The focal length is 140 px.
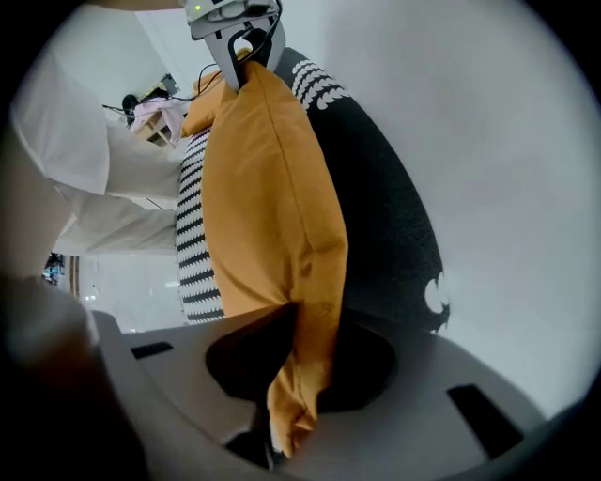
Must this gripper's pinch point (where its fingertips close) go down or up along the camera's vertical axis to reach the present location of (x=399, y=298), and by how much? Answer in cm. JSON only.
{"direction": "down", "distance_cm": 2.8}

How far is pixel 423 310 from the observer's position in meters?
0.14

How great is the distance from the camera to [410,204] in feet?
0.53

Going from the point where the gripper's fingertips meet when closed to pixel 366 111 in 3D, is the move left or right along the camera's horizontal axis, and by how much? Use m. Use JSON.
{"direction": "right", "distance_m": 0.122}

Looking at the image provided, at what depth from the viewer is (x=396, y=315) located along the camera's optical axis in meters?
0.16

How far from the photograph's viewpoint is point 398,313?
15.9cm

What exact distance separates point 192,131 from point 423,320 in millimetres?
1025

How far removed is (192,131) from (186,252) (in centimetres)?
60.3

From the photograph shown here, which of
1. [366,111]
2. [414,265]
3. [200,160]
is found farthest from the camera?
[200,160]

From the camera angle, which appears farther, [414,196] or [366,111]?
[366,111]

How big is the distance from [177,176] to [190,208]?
0.25 m

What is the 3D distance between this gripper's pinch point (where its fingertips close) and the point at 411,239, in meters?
0.17

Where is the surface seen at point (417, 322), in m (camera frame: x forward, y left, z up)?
(0.144, -0.154, -0.115)

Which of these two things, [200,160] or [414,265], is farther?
[200,160]

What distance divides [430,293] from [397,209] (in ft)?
0.39

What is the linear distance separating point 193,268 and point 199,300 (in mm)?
110

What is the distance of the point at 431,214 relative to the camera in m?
0.15

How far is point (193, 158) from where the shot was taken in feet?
1.73

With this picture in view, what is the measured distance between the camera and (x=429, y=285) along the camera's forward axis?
0.14m

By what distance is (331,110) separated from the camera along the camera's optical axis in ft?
0.72

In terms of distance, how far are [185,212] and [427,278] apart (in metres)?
0.73

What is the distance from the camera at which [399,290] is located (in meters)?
0.16

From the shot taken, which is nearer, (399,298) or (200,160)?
(399,298)

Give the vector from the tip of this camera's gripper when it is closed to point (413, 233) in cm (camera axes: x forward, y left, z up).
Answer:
(5.2, -15.1, 5.8)

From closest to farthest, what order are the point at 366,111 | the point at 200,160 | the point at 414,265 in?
the point at 414,265, the point at 366,111, the point at 200,160

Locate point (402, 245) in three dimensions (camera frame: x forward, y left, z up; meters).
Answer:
(0.164, -0.130, -0.011)

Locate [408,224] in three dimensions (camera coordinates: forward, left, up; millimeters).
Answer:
(162, -139, 16)
